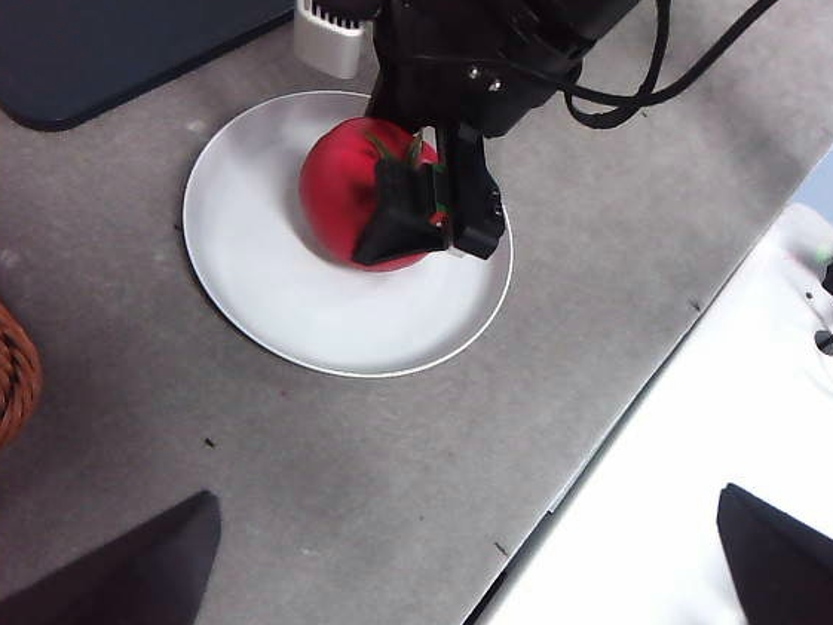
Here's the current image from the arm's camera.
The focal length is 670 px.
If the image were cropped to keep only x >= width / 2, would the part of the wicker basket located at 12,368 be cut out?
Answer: Yes.
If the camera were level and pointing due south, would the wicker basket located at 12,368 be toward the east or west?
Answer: East.
